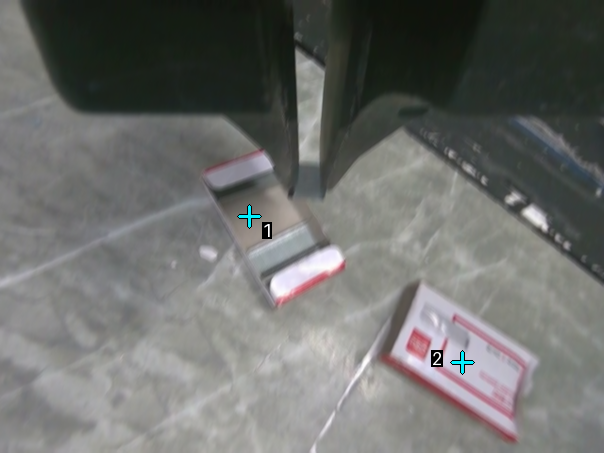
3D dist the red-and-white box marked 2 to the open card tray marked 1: 116mm.
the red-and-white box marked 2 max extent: 62mm.
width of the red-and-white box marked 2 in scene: 41mm.
